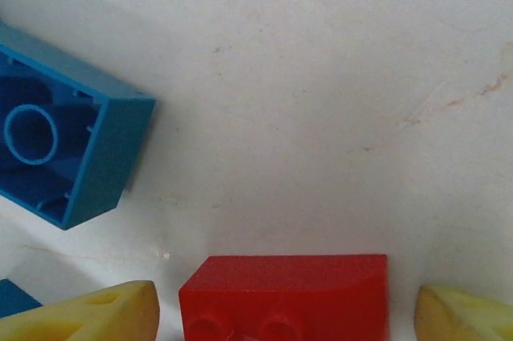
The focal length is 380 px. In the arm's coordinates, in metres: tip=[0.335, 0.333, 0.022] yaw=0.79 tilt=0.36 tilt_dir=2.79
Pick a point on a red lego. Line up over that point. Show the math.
Red lego: pixel (287, 320)
Going straight down, the gripper lands at: (288, 300)
Gap right in the picture ≈ 0.002 m
Gap up in the picture ≈ 0.004 m
Picture right, in the arm's axes = (cos(yaw), sin(yaw)) = (cos(0.79), sin(0.79)) = (0.704, 0.710)
Picture up, in the arm's axes = (-sin(yaw), cos(yaw)) = (-0.710, 0.704)
Move = gap right × picture right + gap up × picture up = 0.002 × (0.704, 0.710) + 0.004 × (-0.710, 0.704) = (-0.001, 0.004) m
Goal = tip + move = (0.335, 0.333) + (-0.001, 0.004) = (0.334, 0.337) m
Length of the move = √((-0.001)² + 0.004²) = 0.004 m
Lined up to begin with (within 0.02 m)? 0.004 < 0.02, so yes
